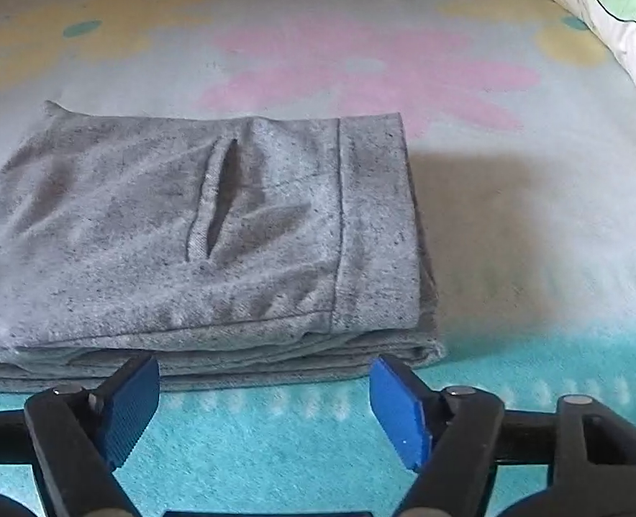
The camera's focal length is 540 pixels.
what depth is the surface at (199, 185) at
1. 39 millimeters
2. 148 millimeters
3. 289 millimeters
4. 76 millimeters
3.

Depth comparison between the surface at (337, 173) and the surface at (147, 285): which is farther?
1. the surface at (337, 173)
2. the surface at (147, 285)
1.

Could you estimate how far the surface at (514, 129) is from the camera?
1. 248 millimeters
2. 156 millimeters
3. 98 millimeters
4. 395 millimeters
4.

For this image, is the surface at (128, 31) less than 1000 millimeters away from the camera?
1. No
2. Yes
2.

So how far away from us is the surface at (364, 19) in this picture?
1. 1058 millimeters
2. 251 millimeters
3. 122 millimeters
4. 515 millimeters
4.

